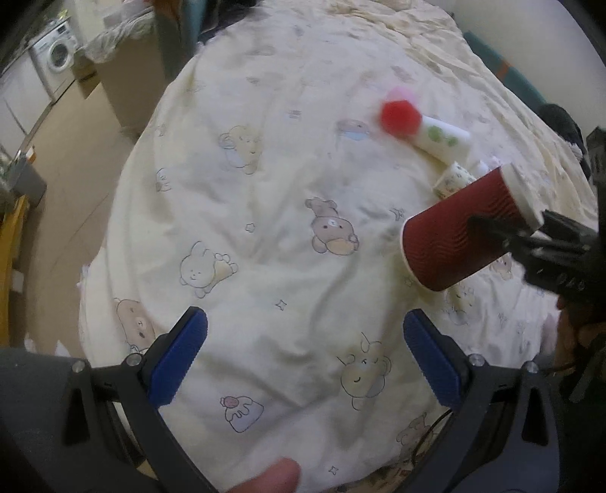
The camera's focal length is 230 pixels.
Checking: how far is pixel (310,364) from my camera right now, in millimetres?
It's about 153 mm away.
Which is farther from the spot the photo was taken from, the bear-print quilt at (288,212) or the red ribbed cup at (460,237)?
It's the bear-print quilt.
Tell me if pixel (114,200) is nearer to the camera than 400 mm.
Yes
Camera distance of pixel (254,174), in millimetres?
Roughly 236 mm.
